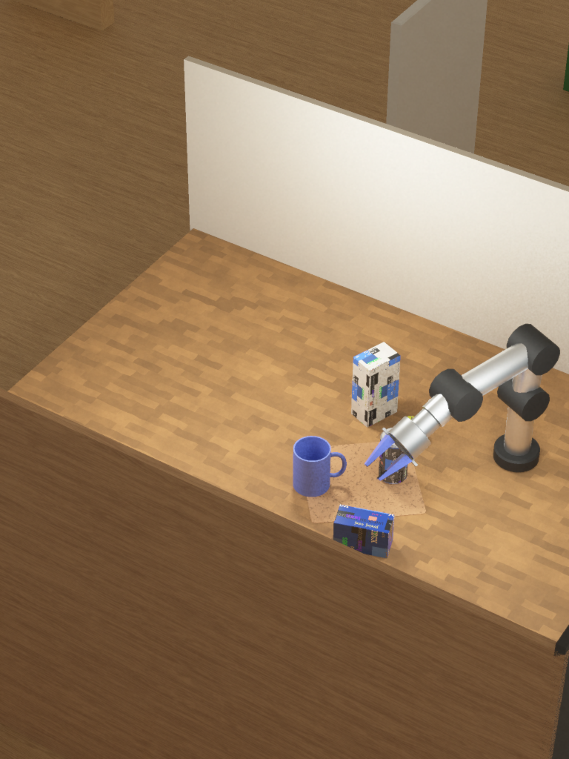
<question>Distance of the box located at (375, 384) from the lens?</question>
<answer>Roughly 4.20 meters from the viewpoint.</answer>
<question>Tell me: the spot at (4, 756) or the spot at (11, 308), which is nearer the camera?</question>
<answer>Closer: the spot at (4, 756)</answer>
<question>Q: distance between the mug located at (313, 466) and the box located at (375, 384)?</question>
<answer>Around 0.29 meters, point to point.</answer>
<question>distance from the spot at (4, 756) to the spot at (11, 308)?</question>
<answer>About 1.74 meters apart.</answer>
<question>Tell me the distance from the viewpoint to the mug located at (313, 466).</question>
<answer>4.04 meters or so.</answer>
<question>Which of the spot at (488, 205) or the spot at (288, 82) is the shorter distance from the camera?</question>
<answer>The spot at (488, 205), I think.</answer>
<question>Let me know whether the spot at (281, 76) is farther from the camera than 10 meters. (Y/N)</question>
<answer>N</answer>
